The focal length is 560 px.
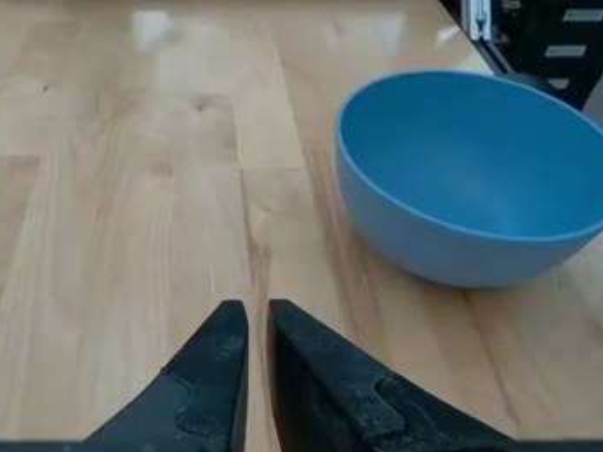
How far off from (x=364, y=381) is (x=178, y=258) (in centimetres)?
26.4

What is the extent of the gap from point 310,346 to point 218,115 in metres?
0.369

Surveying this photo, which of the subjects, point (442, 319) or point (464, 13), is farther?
point (464, 13)

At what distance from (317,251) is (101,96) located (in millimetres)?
225

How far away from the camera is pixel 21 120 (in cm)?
40.1

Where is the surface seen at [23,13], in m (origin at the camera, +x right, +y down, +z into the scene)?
(-0.275, -0.212, 0.523)

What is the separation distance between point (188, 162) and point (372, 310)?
164 millimetres

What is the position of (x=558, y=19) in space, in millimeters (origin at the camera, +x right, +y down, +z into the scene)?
(281, -229, 684)

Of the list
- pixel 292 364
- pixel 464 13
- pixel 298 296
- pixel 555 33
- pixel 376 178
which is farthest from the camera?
pixel 555 33

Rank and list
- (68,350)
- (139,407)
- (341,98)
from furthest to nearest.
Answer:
(341,98), (68,350), (139,407)

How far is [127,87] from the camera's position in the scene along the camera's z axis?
448 mm

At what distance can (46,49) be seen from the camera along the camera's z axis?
0.479m

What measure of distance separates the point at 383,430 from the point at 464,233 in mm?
212

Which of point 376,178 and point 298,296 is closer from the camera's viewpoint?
point 298,296

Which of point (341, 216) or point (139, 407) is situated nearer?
point (139, 407)

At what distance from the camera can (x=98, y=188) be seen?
1.174ft

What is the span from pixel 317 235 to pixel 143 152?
0.458 feet

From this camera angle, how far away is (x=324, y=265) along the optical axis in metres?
0.336

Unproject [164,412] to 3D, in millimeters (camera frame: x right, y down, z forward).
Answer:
(-15, 21, 61)

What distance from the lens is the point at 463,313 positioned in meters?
0.324

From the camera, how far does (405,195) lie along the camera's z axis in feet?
1.231

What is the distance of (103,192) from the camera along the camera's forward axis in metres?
0.356

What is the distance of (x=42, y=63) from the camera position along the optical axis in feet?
1.513
